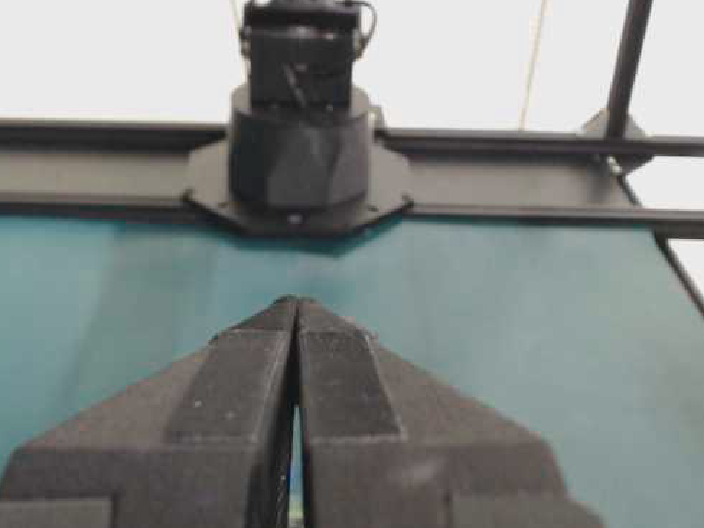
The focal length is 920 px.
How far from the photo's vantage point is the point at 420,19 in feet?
3.913

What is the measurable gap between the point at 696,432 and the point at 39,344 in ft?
1.423

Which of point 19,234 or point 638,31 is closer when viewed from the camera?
point 19,234

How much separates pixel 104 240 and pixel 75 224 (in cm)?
4.1

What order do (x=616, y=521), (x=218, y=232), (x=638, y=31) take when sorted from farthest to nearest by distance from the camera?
1. (x=638, y=31)
2. (x=218, y=232)
3. (x=616, y=521)

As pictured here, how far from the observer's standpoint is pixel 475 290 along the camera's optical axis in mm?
707

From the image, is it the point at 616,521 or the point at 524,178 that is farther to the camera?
the point at 524,178

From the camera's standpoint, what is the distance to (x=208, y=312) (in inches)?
26.23

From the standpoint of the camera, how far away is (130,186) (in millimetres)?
838

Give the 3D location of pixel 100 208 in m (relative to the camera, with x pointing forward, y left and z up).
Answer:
(0.783, 0.216, 0.048)

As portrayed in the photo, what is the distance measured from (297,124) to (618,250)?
29.0 centimetres

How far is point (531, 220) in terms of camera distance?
2.653 feet

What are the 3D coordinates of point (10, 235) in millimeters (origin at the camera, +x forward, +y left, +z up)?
(757, 285, 24)

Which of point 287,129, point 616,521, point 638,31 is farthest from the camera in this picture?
point 638,31

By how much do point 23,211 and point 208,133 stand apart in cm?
21.2

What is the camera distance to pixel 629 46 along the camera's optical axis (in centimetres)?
88.2

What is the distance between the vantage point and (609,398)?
0.600 metres

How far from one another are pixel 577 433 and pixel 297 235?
11.32 inches

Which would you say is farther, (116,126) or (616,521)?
(116,126)

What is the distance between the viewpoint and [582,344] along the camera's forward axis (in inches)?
25.63

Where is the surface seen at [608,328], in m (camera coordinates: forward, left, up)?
(0.669, -0.185, -0.046)

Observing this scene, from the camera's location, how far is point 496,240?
780mm

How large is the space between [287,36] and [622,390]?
1.066ft
